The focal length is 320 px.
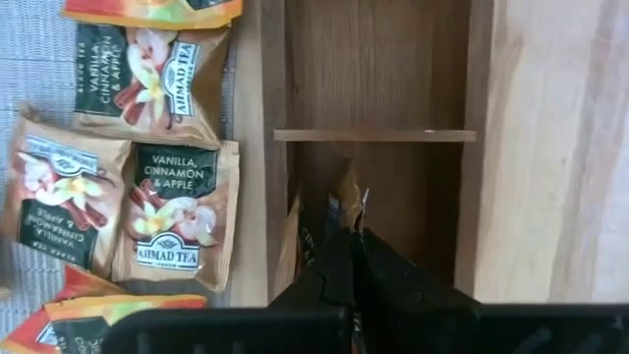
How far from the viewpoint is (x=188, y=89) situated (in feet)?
0.478

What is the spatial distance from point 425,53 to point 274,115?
3.03 inches

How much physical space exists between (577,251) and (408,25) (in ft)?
0.469

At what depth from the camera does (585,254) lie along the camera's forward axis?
0.162 metres

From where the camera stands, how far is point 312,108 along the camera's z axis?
0.154m

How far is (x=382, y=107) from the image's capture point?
0.502 feet

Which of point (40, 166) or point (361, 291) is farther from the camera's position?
point (40, 166)

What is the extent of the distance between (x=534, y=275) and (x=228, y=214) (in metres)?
0.160

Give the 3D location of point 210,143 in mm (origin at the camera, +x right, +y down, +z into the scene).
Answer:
(-51, -18, 151)

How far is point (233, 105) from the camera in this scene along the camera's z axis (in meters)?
0.153

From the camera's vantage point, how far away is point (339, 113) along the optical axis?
0.154 m

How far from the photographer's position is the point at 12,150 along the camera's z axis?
0.156 m

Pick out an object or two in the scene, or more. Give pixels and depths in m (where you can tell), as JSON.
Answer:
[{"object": "tan tea packet", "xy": [346, 201]}, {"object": "divider", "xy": [373, 137], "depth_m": 0.152}]

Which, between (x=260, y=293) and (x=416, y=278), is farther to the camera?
(x=260, y=293)

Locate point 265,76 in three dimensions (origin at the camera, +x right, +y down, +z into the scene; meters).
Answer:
(-0.024, -0.050, 0.151)

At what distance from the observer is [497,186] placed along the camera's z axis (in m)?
0.157

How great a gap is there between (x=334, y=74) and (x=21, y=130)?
0.505ft

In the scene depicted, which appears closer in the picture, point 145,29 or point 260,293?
point 145,29
